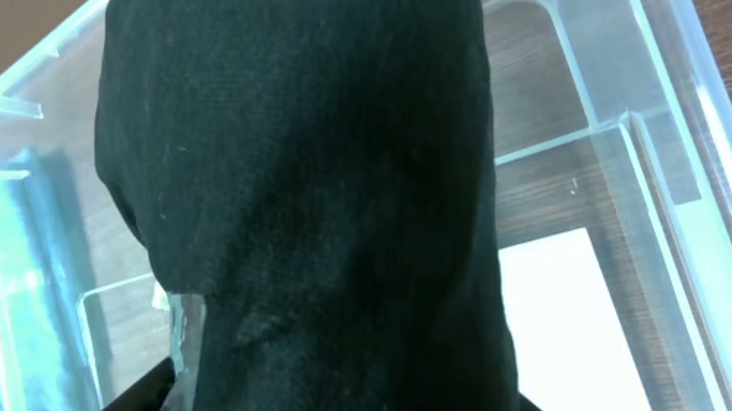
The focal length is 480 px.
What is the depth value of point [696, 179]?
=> About 205 millimetres.
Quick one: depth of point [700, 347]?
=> It's about 207 millimetres away.
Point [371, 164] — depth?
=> 63 millimetres, roughly.
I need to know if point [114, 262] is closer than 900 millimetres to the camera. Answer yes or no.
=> yes
